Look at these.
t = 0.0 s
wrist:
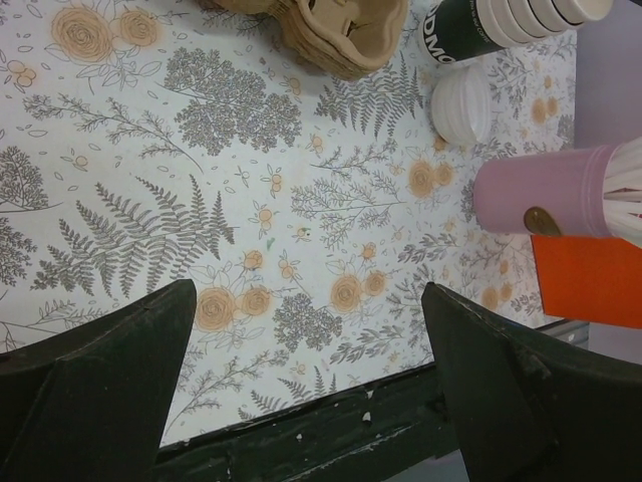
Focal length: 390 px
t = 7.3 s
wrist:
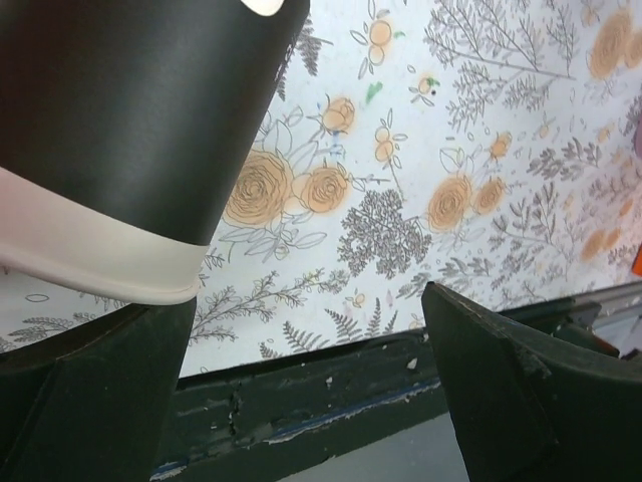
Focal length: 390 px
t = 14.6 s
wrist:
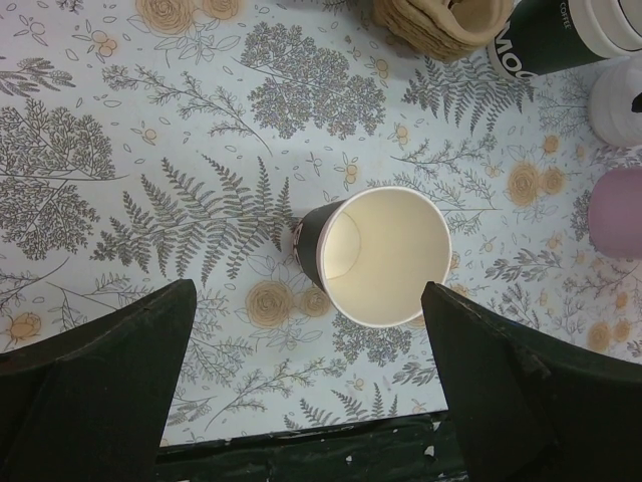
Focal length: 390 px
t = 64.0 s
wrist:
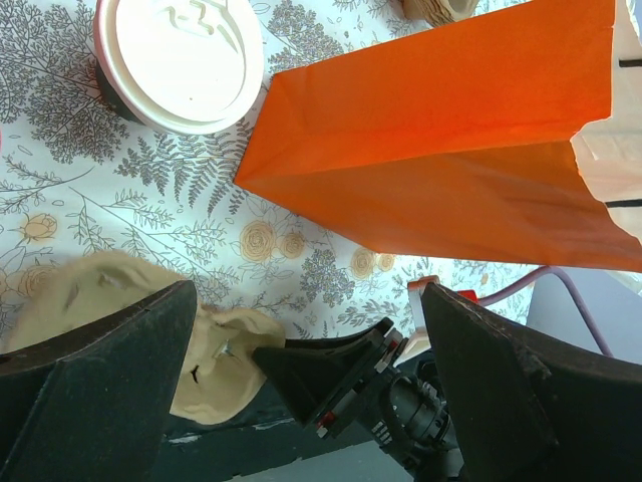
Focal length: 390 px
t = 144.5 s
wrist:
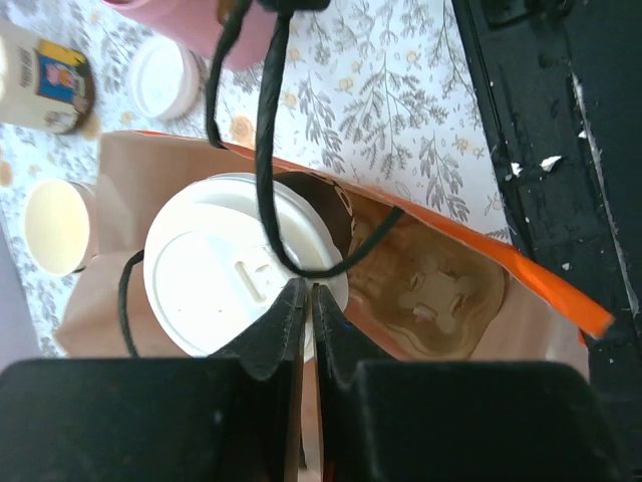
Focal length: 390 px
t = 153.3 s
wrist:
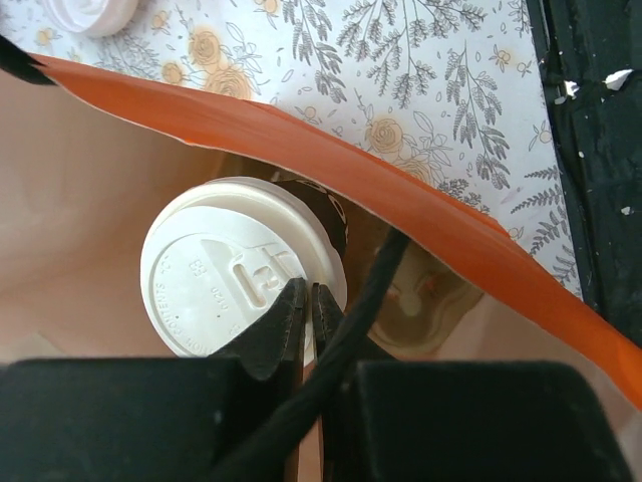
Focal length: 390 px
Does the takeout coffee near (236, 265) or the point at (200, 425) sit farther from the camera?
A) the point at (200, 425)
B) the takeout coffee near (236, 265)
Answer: B) the takeout coffee near (236, 265)
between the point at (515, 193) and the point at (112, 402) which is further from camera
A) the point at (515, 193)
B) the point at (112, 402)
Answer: A) the point at (515, 193)
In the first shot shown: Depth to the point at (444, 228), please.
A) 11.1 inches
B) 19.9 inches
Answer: B) 19.9 inches
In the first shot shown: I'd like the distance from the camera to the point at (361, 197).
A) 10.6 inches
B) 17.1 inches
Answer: B) 17.1 inches
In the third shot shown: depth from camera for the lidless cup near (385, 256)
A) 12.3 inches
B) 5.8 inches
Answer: A) 12.3 inches
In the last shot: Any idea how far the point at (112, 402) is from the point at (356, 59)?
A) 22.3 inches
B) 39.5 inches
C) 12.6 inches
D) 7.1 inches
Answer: C) 12.6 inches
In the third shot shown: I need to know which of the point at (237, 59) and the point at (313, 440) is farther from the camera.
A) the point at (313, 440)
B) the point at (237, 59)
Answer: A) the point at (313, 440)
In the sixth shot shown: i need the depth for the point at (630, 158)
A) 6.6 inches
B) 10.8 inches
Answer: B) 10.8 inches
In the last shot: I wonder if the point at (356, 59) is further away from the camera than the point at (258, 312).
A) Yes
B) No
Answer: A) Yes
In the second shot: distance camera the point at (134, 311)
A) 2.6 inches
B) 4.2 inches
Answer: B) 4.2 inches
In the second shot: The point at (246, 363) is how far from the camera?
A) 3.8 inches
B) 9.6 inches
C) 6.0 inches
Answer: B) 9.6 inches
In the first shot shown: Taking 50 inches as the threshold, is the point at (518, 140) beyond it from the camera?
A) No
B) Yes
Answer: A) No
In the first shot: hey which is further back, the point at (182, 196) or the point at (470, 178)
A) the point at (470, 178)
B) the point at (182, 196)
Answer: A) the point at (470, 178)
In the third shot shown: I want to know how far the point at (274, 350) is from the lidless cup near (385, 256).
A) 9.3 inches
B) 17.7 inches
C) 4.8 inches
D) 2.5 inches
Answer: C) 4.8 inches
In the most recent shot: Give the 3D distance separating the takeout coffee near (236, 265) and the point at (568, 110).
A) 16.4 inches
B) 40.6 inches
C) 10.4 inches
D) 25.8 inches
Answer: C) 10.4 inches
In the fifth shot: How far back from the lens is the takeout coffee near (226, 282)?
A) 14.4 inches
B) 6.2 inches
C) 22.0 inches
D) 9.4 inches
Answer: B) 6.2 inches
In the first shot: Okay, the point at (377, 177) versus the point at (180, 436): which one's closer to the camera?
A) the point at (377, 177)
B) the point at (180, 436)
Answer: B) the point at (180, 436)
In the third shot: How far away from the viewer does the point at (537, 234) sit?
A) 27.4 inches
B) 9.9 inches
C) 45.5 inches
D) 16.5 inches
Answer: D) 16.5 inches
